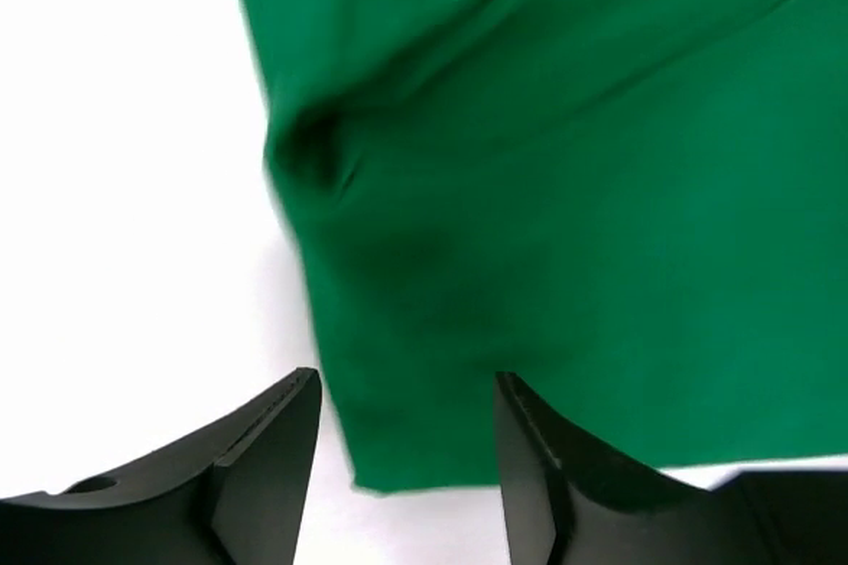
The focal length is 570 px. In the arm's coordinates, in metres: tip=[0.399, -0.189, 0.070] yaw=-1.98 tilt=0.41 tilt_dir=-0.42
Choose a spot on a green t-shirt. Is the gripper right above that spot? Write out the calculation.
Green t-shirt: at (606, 184)
Spot straight below the gripper: (409, 300)
Gap right in the picture ≈ 0.063 m
Gap up in the picture ≈ 0.038 m
Picture right, in the arm's axes = (cos(yaw), sin(yaw)) = (cos(-1.98), sin(-1.98)) = (-0.398, -0.917)
Picture up, in the arm's axes = (-sin(yaw), cos(yaw)) = (0.917, -0.398)
Move = gap right · picture right + gap up · picture up = 0.063 · (-0.398, -0.917) + 0.038 · (0.917, -0.398) = (0.010, -0.073) m
Target = tip + move = (0.399, -0.189) + (0.010, -0.073) = (0.409, -0.262) m
Distance to move = √(0.010² + (-0.073)²) = 0.074 m
Lined up (within 0.02 m)? 0.074 ≥ 0.02, so no
